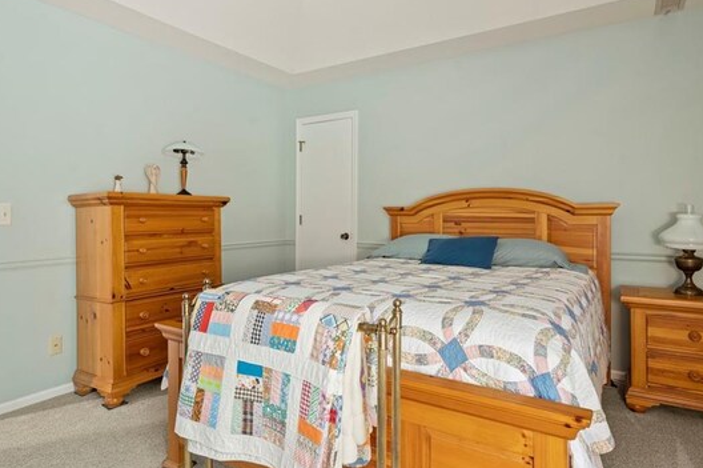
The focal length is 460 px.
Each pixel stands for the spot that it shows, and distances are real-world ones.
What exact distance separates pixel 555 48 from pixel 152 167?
10.3 feet

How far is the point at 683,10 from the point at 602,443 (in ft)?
9.88

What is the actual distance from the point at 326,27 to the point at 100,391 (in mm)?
3250

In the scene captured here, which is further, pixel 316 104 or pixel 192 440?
pixel 316 104

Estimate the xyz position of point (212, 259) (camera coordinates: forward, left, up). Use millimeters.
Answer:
(3459, 1055, -190)

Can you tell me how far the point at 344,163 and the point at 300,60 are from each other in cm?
104

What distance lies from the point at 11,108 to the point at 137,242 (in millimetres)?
1075

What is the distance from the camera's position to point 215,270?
347 centimetres

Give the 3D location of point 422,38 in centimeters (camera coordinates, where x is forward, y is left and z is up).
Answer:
(356, -56, 155)

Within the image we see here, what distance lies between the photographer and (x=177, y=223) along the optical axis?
318 centimetres

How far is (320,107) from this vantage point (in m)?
4.57

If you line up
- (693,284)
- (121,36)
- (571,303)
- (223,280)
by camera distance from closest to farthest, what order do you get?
(571,303) < (693,284) < (121,36) < (223,280)

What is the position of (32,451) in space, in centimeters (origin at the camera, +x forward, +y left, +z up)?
(226, 157, -106)

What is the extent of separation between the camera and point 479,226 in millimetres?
3614

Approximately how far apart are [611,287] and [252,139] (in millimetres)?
3325

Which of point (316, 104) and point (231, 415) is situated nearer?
point (231, 415)

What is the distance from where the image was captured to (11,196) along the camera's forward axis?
2.74 m

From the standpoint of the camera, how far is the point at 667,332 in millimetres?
2637

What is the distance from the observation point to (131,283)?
2869 millimetres

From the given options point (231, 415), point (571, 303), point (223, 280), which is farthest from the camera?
point (223, 280)

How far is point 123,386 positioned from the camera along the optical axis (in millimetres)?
2803

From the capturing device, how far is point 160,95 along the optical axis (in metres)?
3.56
